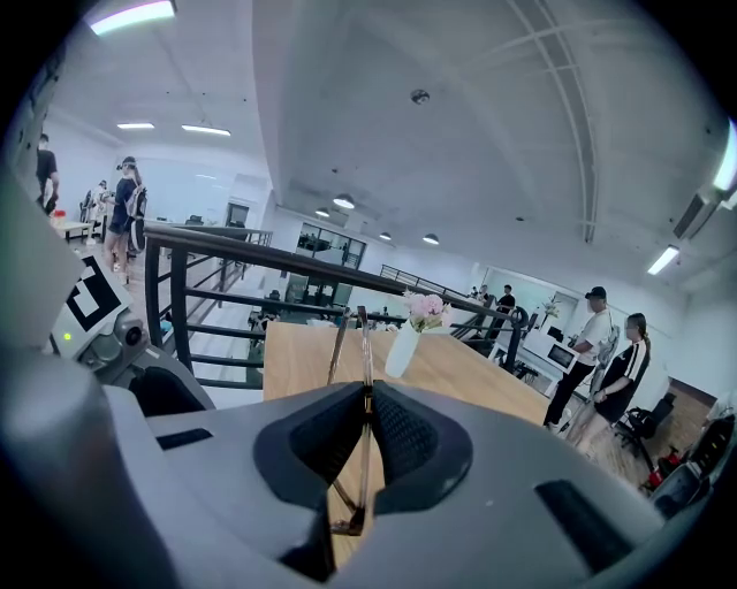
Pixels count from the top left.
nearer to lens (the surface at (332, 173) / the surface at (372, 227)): The surface at (332, 173)
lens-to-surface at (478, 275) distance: 5.19m
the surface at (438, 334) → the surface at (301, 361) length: 0.95m
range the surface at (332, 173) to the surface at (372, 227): 2.64m
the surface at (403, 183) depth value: 3.70m
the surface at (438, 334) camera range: 1.14m
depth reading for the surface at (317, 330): 0.68m
